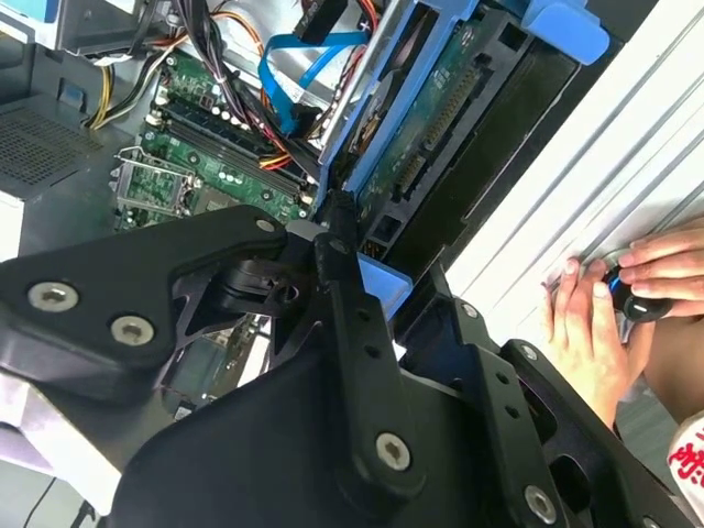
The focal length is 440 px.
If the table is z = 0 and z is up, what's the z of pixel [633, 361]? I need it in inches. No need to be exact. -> 2 inches.
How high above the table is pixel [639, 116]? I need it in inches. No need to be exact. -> 0 inches.
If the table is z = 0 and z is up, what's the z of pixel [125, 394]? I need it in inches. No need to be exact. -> 14 inches.
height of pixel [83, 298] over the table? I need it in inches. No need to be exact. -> 14 inches.
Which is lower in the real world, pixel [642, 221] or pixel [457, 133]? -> Pixel [642, 221].
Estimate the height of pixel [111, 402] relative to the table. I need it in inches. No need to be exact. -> 14 inches.
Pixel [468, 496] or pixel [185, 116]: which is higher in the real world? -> Pixel [468, 496].
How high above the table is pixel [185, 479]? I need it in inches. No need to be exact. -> 15 inches.
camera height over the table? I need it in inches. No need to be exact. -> 16 inches.
